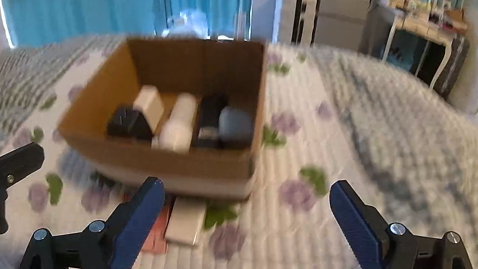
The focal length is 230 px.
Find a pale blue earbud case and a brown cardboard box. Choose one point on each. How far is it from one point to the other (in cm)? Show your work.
Pale blue earbud case: at (235, 124), depth: about 30.2 cm
Brown cardboard box: at (174, 164), depth: about 18.8 cm
Gap across the image: about 5.7 cm
Depth gap = 30.2 - 18.8 = 11.4 cm
Total distance = sqrt(gap across the image^2 + depth gap^2) = sqrt(5.7^2 + 11.4^2) = 12.7 cm
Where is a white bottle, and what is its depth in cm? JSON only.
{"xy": [178, 126], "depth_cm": 28.4}
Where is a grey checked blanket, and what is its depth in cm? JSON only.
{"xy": [412, 128], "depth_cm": 29.9}
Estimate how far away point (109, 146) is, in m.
0.181
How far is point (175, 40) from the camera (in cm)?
30.4
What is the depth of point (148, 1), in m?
1.751
